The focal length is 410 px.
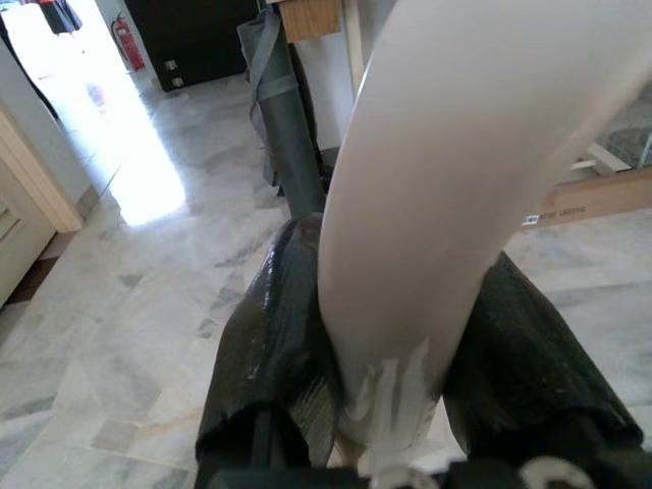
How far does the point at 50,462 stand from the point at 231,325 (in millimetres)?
1169

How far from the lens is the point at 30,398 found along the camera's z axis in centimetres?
108.2

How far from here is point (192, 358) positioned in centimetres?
109.1

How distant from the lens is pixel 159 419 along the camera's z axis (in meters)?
0.971

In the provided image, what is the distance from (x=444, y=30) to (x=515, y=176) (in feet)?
0.090

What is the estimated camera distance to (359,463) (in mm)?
76

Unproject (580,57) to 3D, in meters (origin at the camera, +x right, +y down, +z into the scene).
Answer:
(0.037, -0.027, 0.060)

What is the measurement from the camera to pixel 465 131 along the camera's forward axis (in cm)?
6.9

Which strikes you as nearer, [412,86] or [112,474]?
[412,86]

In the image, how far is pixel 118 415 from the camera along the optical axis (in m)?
0.996

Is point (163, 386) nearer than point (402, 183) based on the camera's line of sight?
No

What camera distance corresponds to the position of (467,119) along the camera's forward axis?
0.068 metres

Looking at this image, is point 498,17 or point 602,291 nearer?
point 498,17

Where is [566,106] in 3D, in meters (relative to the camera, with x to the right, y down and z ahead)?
(0.037, -0.021, 0.064)

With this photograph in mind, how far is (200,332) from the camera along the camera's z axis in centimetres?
115.7

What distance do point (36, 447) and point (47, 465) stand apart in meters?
0.067

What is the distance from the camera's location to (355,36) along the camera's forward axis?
1.191 m

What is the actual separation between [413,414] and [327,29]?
1.019m

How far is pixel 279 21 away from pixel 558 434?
1123 millimetres

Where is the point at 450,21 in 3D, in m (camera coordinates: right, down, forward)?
(0.020, -0.034, 0.065)
